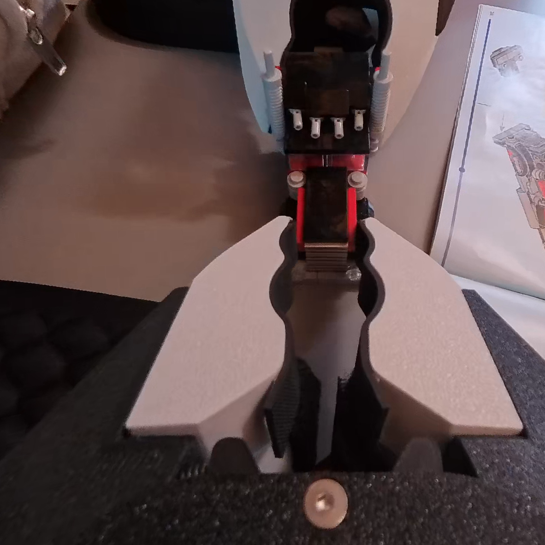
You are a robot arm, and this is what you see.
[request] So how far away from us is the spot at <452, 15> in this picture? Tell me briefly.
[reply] Roughly 0.212 meters from the viewpoint.
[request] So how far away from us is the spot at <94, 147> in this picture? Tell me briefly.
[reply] Roughly 0.204 meters from the viewpoint.
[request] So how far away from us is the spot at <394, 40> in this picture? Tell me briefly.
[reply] Roughly 0.148 meters from the viewpoint.
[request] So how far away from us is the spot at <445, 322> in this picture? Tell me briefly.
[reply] Roughly 0.080 meters from the viewpoint.
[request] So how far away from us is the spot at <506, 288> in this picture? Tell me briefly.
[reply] Roughly 0.148 meters from the viewpoint.
